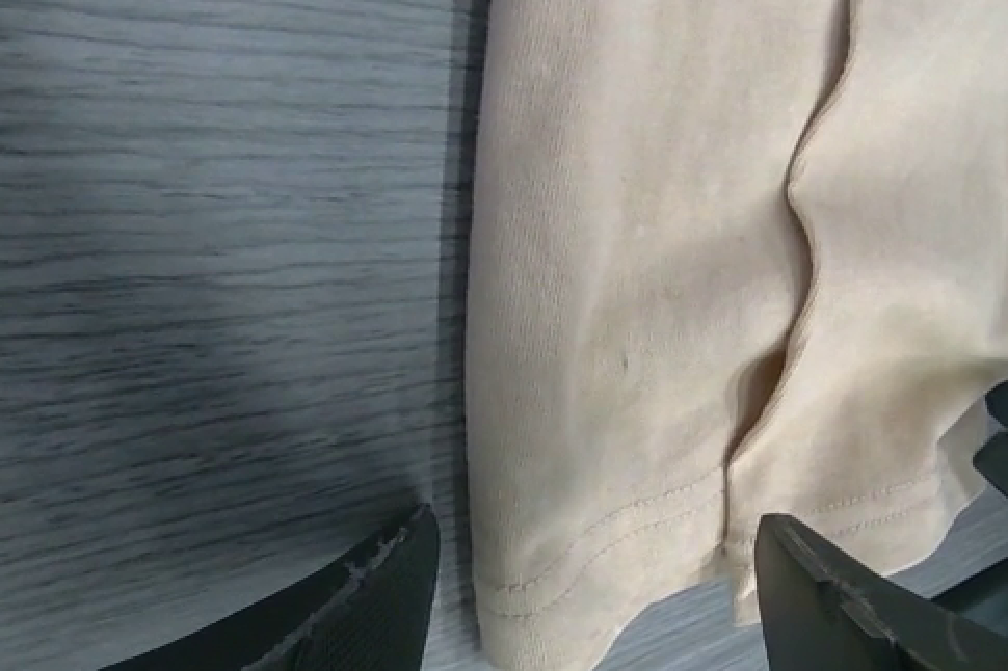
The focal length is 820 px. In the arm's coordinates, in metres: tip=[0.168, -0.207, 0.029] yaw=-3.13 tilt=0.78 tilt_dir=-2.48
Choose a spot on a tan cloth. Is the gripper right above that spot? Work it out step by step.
Tan cloth: at (770, 246)
Going straight down, the gripper lands at: (564, 504)
Offset right in the picture ≈ 0.054 m
Offset up in the picture ≈ 0.042 m
Picture right, in the arm's axes = (cos(yaw), sin(yaw)) = (cos(-3.13), sin(-3.13)) = (-1.000, -0.012)
Picture up, in the arm's axes = (-sin(yaw), cos(yaw)) = (0.012, -1.000)
Move = offset right × picture right + offset up × picture up = 0.054 × (-1.000, -0.012) + 0.042 × (0.012, -1.000) = (-0.053, -0.043) m
New position = tip + move = (0.168, -0.207) + (-0.053, -0.043) = (0.115, -0.250) m
Length of the move = √((-0.053)² + (-0.043)²) = 0.068 m
Lined up (within 0.02 m)? 0.068 ≥ 0.02, so no
